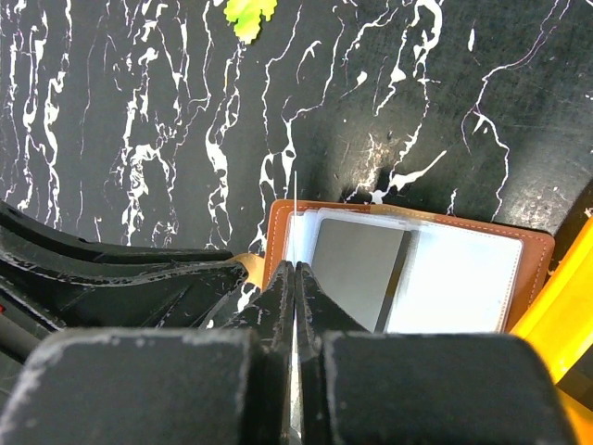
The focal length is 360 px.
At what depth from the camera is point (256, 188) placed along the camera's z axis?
0.262 m

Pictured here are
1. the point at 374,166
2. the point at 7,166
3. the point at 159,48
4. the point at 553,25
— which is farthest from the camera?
the point at 7,166

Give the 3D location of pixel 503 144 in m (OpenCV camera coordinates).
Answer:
(0.104, -0.042, 0.185)

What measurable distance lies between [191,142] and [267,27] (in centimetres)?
10.2

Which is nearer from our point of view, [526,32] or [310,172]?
[526,32]

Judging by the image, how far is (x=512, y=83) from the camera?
17.8 cm

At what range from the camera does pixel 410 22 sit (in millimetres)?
195

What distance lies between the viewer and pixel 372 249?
0.622 feet

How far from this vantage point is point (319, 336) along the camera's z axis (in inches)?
3.02

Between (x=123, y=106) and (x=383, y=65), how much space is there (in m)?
0.228

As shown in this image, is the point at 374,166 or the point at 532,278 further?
the point at 374,166

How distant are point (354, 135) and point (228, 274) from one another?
111 millimetres

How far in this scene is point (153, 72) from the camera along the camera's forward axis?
29.0cm

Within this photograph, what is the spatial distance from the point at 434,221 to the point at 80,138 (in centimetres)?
33.5

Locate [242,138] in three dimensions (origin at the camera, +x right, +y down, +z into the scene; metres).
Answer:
(-0.042, -0.063, 0.260)

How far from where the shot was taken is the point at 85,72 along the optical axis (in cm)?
33.0

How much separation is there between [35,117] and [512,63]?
43.6 centimetres

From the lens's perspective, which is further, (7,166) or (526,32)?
(7,166)

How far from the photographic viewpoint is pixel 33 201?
16.17 inches

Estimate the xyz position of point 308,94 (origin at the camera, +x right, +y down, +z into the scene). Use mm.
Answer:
(5, -84, 230)

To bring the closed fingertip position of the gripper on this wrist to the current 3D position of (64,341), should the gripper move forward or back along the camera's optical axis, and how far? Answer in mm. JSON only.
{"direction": "back", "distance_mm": 114}

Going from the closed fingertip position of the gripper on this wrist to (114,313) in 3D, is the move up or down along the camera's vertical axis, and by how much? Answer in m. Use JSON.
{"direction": "down", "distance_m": 0.021}

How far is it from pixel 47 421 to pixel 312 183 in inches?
8.53

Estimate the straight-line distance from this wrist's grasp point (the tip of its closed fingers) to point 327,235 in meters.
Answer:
0.046

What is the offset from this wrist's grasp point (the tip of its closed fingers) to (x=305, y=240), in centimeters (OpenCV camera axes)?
(0.4, -1.2, 4.0)

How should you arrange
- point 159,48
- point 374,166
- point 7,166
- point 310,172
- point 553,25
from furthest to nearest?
point 7,166
point 159,48
point 310,172
point 374,166
point 553,25

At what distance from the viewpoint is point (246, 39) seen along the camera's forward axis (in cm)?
24.3
